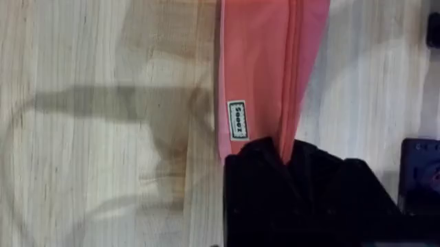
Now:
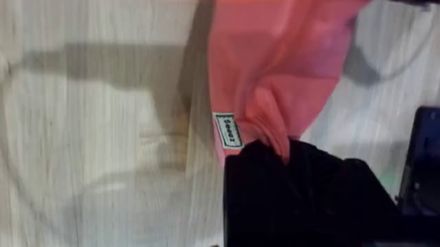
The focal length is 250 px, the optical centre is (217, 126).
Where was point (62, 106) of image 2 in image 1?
[67, 153]
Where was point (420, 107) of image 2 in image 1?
[405, 139]
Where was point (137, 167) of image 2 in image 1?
[136, 208]
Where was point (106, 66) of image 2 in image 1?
[108, 115]
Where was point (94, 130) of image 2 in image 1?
[96, 174]
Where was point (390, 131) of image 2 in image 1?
[379, 163]
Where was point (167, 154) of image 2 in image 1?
[165, 194]
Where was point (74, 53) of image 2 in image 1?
[80, 105]
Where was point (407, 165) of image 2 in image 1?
[400, 194]
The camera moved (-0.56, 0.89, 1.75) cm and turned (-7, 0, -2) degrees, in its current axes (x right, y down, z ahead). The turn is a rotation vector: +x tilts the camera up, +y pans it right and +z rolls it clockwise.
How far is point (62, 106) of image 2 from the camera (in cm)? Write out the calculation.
Same point in image 1: (67, 153)
Lens distortion: small
With the camera's turn undone = (67, 153) rotated by (7, 0, 2) degrees = (67, 117)
Parallax in y = 117 - 106 = 11 px
Pixels from centre = 117 - 126 = -9 px
Depth = (focal length · move down - pixels from centre · move ahead) / parallax = (250 · 0.89 - (-9) · 1.75) / 11 = (222.5 - (-15.75)) / 11 = 238.25 / 11 = 21.7 cm
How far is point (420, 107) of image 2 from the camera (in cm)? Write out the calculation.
Same point in image 1: (405, 139)
Lens distortion: small
With the camera's turn undone = (405, 139) rotated by (7, 0, 2) degrees = (405, 115)
Parallax in x = 405 - 420 = -15 px
Pixels from centre = 405 - 217 = 188 px
Depth = (focal length · move right - pixels from centre · move ahead) / parallax = (250 · (-0.56) - 188 · 1.75) / (-15) = (-140 - 329) / (-15) = -469 / (-15) = 31.3 cm
